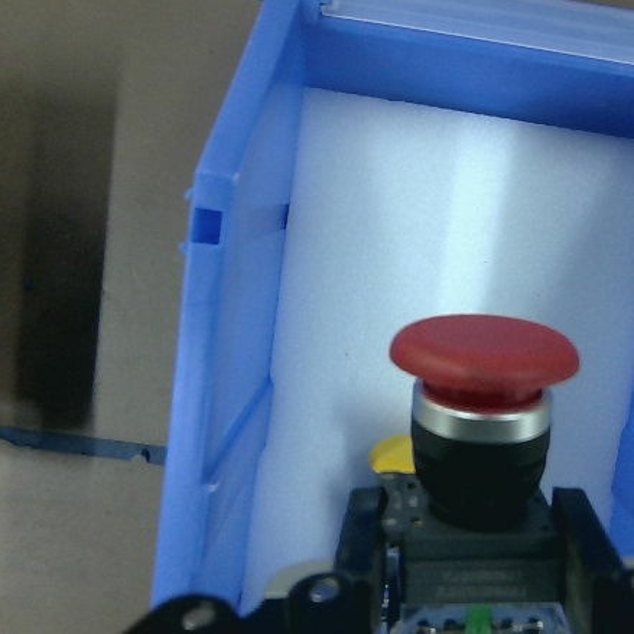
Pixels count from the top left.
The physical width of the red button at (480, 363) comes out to 41mm.
